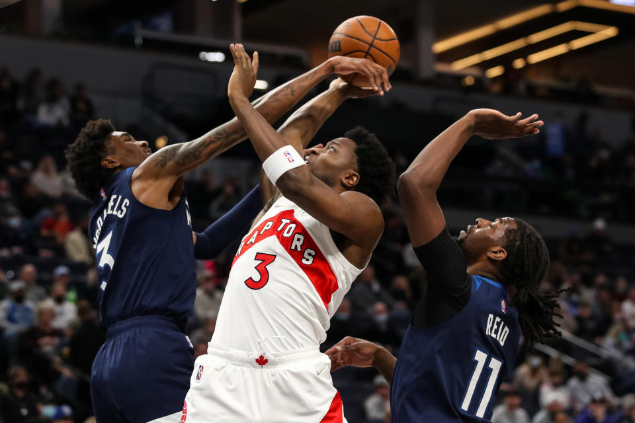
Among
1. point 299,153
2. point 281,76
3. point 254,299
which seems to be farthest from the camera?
point 281,76

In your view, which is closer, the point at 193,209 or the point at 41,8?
the point at 193,209

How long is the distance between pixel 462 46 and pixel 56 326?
18275 mm

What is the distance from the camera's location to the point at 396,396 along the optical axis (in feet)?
11.6

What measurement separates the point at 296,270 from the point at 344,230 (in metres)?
0.27

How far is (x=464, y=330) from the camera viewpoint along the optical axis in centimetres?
347

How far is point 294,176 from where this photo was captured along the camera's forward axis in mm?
3295

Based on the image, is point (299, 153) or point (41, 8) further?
point (41, 8)

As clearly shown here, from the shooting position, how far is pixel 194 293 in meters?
4.06

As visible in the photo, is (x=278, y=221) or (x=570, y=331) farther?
(x=570, y=331)

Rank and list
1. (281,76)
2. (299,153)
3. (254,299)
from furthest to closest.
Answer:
1. (281,76)
2. (299,153)
3. (254,299)

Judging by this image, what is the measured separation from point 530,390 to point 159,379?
9.08 metres

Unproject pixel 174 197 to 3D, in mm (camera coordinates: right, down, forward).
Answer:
(-712, -68, 4109)

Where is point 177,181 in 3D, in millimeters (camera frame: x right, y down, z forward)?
(-694, -149, 4082)

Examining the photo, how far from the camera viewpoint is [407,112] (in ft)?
61.9

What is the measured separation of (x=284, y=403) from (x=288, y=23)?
2094cm

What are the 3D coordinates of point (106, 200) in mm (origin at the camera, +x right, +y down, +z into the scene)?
(-1066, -55, 4164)

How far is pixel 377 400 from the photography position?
1015cm

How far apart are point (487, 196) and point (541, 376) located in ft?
22.4

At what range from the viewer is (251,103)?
3842 mm

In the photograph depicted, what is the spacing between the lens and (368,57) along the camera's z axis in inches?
166

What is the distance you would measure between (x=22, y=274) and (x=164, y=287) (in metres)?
7.14

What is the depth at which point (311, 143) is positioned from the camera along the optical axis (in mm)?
15508
